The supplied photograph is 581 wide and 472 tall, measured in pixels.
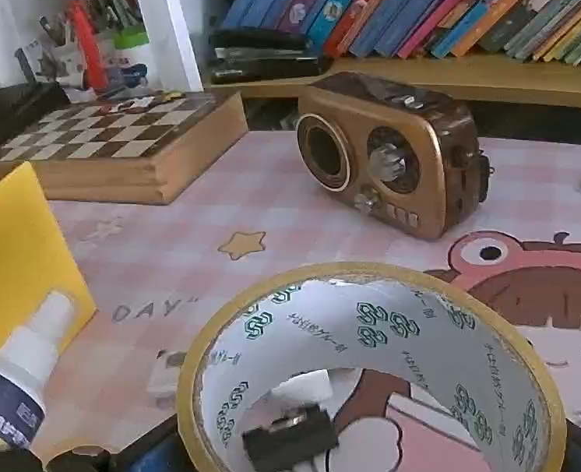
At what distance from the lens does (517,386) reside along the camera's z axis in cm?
11.6

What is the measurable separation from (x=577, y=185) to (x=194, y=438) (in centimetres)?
36.4

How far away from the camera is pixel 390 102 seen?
34.0 cm

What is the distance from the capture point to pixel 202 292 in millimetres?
369

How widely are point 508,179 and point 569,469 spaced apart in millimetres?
340

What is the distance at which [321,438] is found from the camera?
9.66 inches

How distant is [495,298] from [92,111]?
0.48m

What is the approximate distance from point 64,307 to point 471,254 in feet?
0.78

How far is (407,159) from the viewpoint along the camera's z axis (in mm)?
336

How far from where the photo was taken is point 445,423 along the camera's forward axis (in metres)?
0.25

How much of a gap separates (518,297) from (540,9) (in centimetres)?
31.1

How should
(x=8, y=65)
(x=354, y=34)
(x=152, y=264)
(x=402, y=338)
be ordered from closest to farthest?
(x=402, y=338) → (x=152, y=264) → (x=354, y=34) → (x=8, y=65)

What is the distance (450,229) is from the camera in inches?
13.92

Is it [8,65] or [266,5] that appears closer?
[266,5]

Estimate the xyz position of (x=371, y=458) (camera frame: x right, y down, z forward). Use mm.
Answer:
(34, 98, 241)

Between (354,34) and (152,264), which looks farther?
(354,34)

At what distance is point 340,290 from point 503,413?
0.05m

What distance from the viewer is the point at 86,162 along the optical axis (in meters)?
0.49

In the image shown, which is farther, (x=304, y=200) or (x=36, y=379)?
(x=304, y=200)

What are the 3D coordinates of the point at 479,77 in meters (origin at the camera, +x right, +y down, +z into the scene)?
(0.165, -0.144, 0.488)

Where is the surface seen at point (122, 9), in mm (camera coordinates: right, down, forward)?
(-248, -327, 777)

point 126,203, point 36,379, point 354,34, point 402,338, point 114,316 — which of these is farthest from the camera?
point 354,34

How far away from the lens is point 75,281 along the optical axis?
358 millimetres
